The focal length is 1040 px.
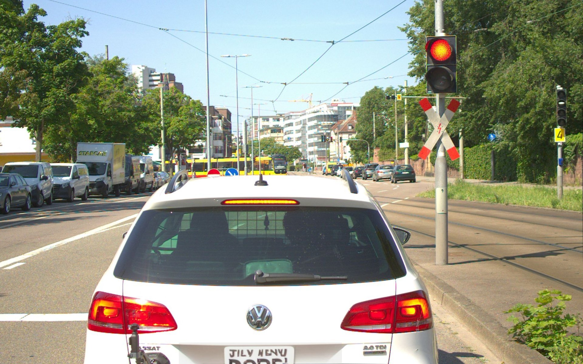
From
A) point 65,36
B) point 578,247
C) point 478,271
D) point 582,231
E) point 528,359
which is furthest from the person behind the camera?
point 65,36

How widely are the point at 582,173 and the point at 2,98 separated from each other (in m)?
27.6

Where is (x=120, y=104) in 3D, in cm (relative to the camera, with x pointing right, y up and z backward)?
(-1034, 449, -6364)

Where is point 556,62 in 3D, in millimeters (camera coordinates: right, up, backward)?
(13294, 5742, -51745)

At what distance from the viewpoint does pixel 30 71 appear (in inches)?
1834

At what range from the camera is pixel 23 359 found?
8157 millimetres

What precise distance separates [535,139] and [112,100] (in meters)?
25.9

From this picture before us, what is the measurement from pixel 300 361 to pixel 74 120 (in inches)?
2398

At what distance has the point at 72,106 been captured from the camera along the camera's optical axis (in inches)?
2155

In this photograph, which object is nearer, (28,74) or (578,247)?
(578,247)

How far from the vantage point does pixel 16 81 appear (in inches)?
1838

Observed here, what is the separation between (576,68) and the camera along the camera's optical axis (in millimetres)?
51565

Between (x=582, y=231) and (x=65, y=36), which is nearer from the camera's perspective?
(x=582, y=231)

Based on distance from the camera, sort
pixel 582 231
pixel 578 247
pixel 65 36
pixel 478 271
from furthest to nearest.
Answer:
pixel 65 36 > pixel 582 231 > pixel 578 247 > pixel 478 271

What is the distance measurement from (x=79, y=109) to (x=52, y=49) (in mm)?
3863

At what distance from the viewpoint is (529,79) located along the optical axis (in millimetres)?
52395

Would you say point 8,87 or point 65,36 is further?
point 65,36

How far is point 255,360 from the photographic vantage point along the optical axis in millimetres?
4294

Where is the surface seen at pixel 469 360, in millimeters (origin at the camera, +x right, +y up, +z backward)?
(1385, -1396, -8015)

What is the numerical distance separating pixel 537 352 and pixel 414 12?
5311 centimetres

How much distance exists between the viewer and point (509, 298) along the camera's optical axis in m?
10.4

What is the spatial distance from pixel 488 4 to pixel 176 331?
173 feet

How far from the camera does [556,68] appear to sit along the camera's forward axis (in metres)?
51.3
